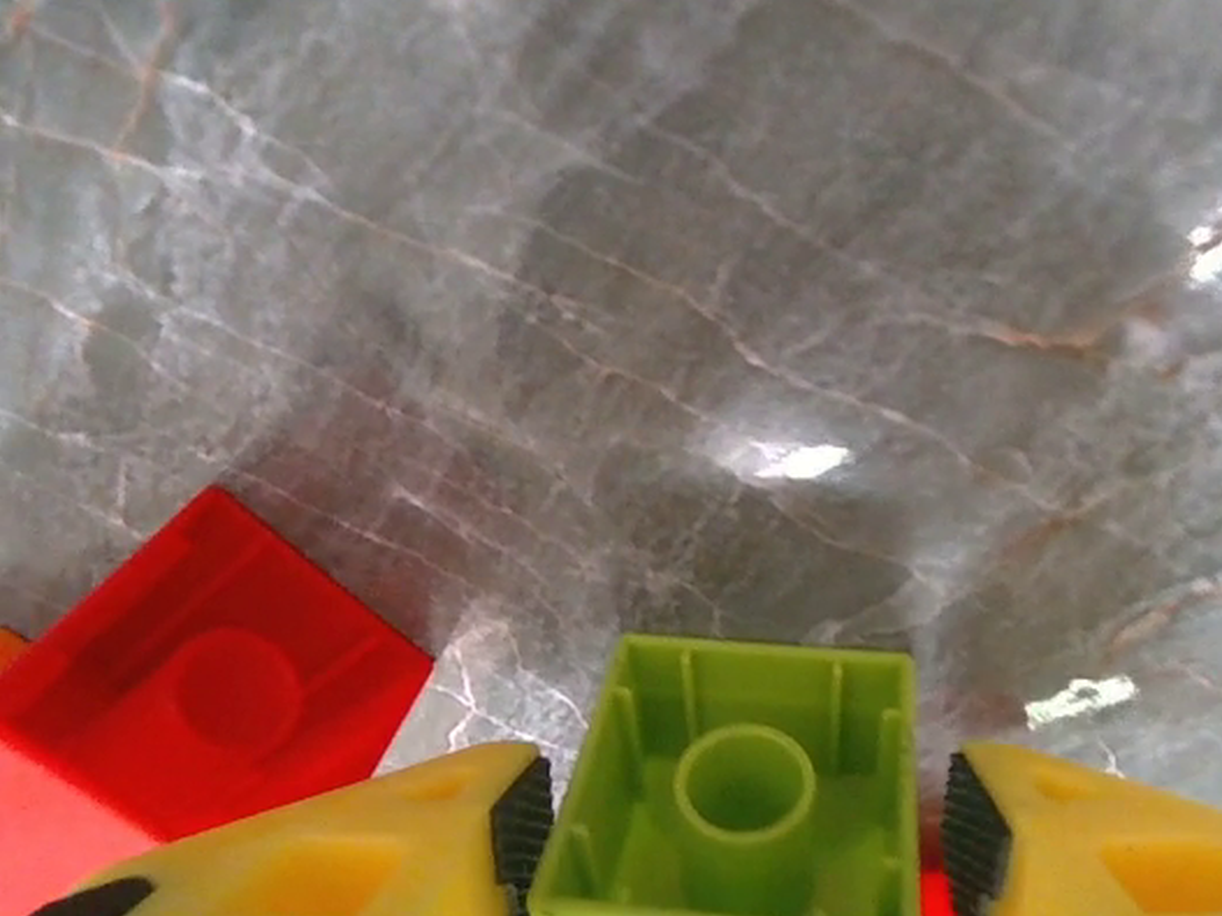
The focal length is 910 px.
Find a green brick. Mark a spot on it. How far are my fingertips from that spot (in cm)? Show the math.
Where the fingertips would meet: at (748, 780), depth ≈ 9.3 cm
Green brick: at (731, 863), depth ≈ 8.2 cm
Ahead = object depth − fingertip depth = 8.2 − 9.3 = -1.1 cm
Right of the fingertips ≈ -0.2 cm
Down from the fingertips ≈ 0.3 cm
Distance = √(ahead² + right² + down²) = √((-1.1)² + (-0.2)² + 0.3²) = 1.2 cm
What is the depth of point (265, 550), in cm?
9.5
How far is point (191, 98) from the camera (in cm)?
7.3
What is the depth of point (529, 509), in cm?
9.1
